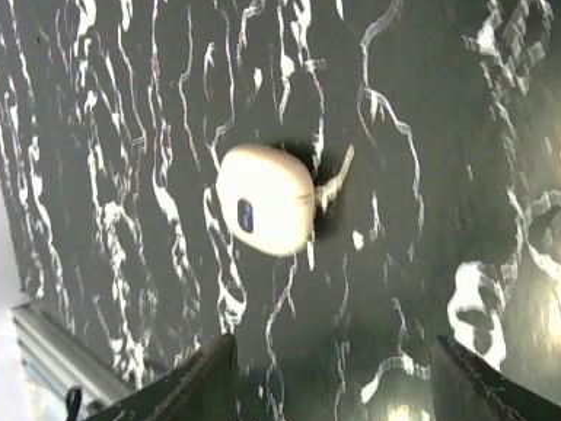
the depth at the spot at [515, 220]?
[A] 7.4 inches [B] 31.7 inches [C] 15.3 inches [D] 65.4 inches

A

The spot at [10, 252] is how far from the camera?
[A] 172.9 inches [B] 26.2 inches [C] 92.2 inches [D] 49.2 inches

B

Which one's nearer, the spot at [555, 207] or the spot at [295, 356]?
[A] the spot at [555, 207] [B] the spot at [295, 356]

A

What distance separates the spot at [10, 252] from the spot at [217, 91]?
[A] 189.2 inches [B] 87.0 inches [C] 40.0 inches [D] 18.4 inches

D

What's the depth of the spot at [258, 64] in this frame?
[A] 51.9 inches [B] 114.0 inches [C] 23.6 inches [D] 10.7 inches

D

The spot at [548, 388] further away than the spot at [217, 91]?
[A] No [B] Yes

A

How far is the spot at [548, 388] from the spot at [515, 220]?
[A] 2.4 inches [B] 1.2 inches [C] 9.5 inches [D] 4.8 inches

A

